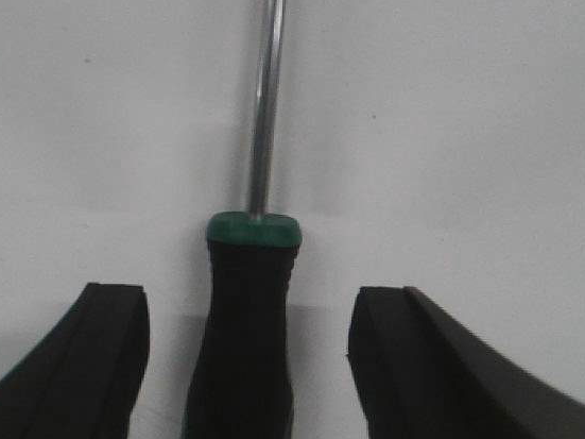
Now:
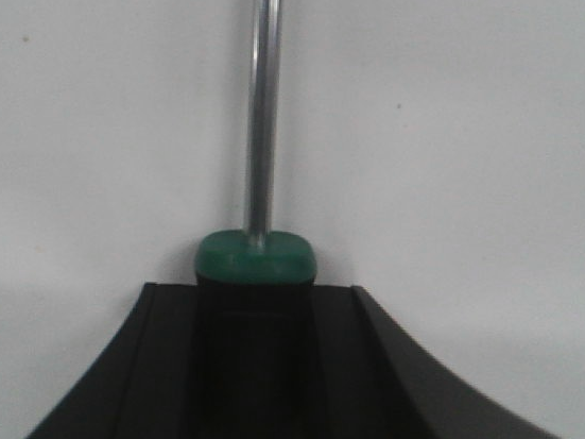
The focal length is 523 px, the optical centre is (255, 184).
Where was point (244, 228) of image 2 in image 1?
[247, 209]
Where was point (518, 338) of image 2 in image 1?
[464, 305]
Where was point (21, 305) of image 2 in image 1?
[64, 271]
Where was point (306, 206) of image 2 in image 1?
[293, 194]
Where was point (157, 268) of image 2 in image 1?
[174, 242]
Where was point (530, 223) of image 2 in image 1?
[470, 210]
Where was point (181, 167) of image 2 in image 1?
[195, 161]
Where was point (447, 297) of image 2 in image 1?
[405, 269]
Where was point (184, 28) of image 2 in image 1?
[200, 54]
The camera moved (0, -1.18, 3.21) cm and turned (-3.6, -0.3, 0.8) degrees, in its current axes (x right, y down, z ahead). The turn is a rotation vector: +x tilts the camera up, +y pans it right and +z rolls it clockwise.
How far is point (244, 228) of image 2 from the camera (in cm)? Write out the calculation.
Same point in image 1: (247, 209)
Lens distortion: small
Without the rotation = (247, 209) rotated by (3.6, 0.3, -0.8) degrees = (250, 176)
Shift in y = 176 - 228 = -52 px
Pixels from centre = 176 - 184 = -8 px
Depth = (focal length * move down - pixels from centre * move ahead) / shift = (523 * (-1.18) - (-8) * 3.21) / (-52) = (-617.14 - (-25.68)) / (-52) = -591.46 / (-52) = 11.4 cm
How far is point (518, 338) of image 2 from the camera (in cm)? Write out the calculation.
Same point in image 1: (464, 305)
Lens distortion: small
Without the rotation = (464, 305) rotated by (3.6, 0.3, -0.8) degrees = (466, 268)
Shift in y = 268 - 338 = -70 px
Pixels from centre = 268 - 184 = 84 px
Depth = (focal length * move down - pixels from centre * move ahead) / shift = (523 * (-1.18) - 84 * 3.21) / (-70) = (-617.14 - 269.64) / (-70) = -886.78 / (-70) = 12.7 cm
